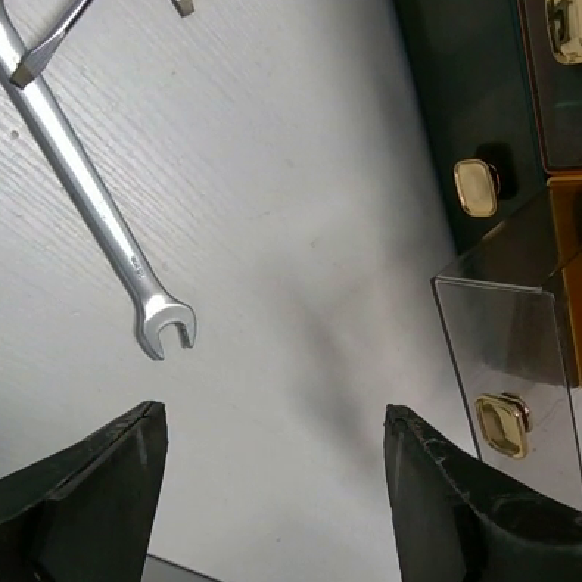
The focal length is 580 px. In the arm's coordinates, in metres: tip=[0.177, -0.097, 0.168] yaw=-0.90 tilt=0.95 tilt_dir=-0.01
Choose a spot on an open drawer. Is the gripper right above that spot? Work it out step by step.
Open drawer: pixel (497, 348)
Spot straight below the gripper: (59, 336)
Error right in the image ~ 0.171 m
Error up in the image ~ -0.010 m
Image right, in the arm's axes = (cos(yaw), sin(yaw)) = (cos(-0.90), sin(-0.90)) = (0.622, -0.783)
Image up, in the arm's axes = (-sin(yaw), cos(yaw)) = (0.783, 0.622)
Move = error right * image right + error up * image up = 0.171 * (0.622, -0.783) + (-0.010) * (0.783, 0.622) = (0.099, -0.140) m
New position = tip + move = (0.177, -0.097) + (0.099, -0.140) = (0.276, -0.237) m
Distance to move = sqrt(0.099**2 + (-0.140)**2) = 0.171 m
Lined up (within 0.02 m)? 0.171 >= 0.02, so no
